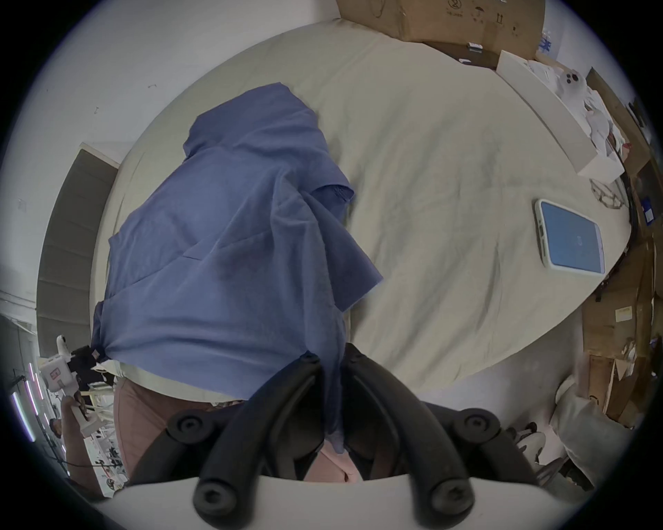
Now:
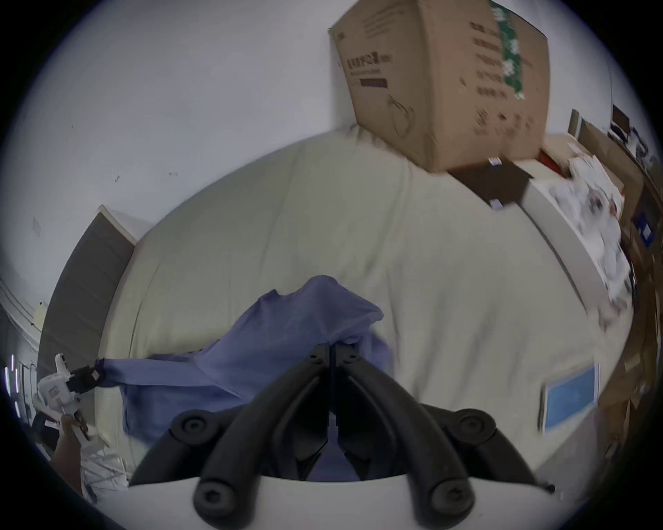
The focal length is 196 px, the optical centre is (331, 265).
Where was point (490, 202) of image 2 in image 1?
[460, 59]
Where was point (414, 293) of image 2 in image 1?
[363, 92]
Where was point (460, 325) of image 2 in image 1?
[412, 112]
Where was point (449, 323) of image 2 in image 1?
[400, 110]
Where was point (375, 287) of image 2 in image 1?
[326, 92]
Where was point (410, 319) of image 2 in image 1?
[357, 106]
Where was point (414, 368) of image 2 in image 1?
[358, 138]
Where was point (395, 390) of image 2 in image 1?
on the gripper
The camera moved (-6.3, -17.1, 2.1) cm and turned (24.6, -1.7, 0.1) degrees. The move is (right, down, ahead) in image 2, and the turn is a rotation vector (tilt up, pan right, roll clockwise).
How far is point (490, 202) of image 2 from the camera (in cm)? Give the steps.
In image 1: (460, 59)
Lens distortion: too large to triangulate
Depth by eye ≈ 30.2 cm
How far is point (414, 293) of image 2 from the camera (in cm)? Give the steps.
In image 1: (363, 92)
Lens distortion: too large to triangulate
Depth by eye ≈ 25.1 cm
